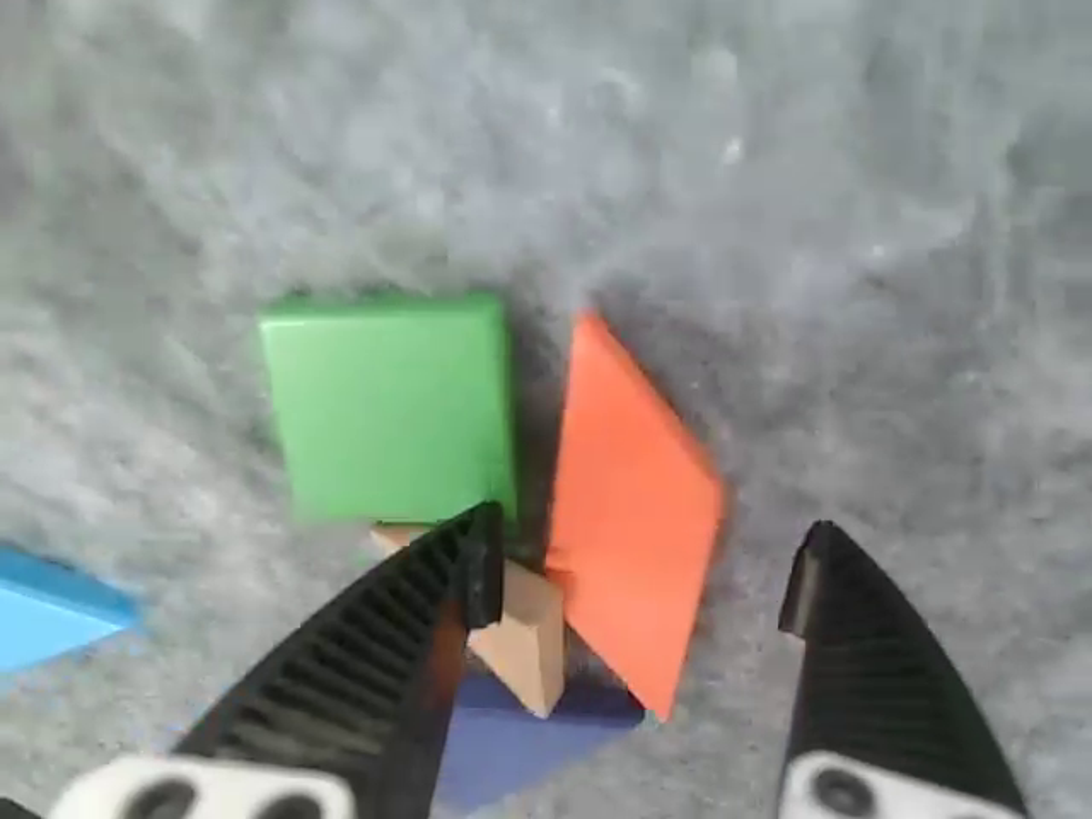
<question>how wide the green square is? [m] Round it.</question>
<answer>Approximately 0.04 m.</answer>
